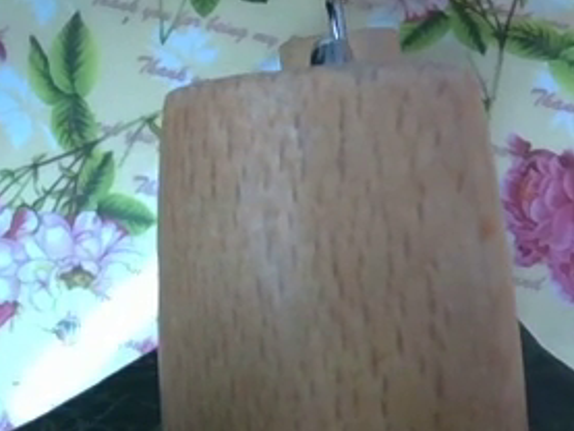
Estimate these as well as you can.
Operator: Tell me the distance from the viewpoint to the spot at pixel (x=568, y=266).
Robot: 245 millimetres.
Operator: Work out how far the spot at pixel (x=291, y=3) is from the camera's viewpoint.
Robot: 264 millimetres.
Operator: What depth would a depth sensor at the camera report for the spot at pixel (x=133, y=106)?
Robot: 272 millimetres.
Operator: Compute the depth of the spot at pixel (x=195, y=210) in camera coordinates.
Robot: 84 millimetres.
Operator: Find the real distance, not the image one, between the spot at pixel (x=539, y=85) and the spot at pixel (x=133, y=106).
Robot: 120 millimetres.
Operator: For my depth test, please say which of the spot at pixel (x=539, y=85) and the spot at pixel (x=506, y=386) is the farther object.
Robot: The spot at pixel (x=539, y=85).
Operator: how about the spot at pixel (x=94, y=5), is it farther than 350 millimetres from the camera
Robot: No.
